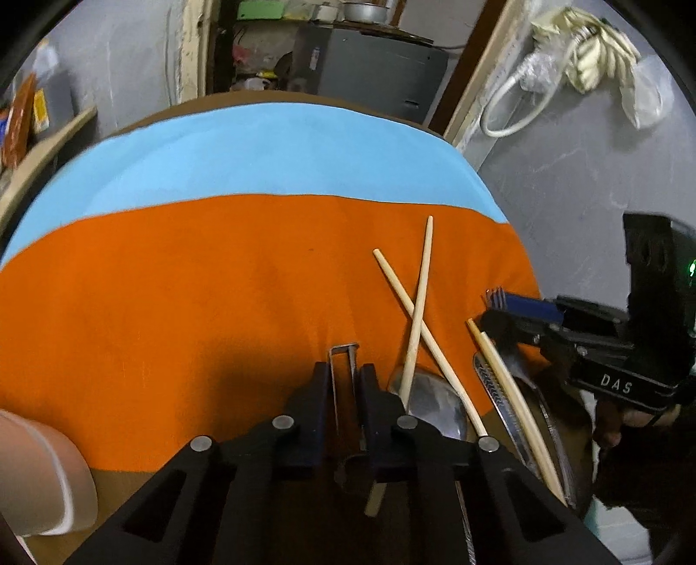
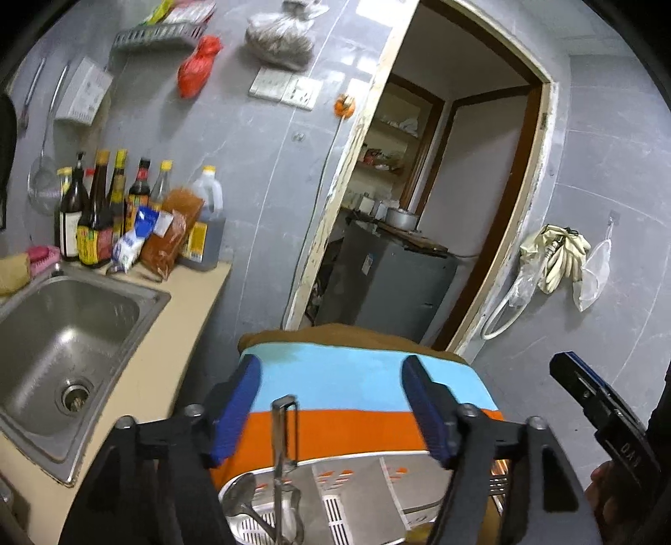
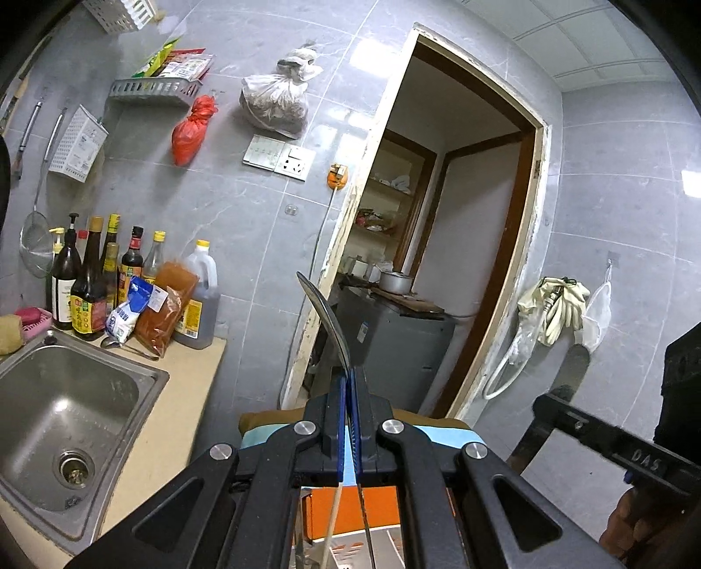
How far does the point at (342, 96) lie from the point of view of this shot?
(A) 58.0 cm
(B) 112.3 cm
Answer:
(A)
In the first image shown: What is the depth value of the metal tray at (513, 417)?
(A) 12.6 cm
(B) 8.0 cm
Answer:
(A)
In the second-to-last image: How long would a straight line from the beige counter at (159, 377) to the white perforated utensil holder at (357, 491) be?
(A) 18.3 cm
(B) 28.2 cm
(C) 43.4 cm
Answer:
(B)
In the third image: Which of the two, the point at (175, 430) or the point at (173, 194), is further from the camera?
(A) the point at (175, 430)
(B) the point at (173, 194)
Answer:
(B)
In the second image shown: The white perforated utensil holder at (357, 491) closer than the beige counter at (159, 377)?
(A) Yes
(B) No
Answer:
(A)
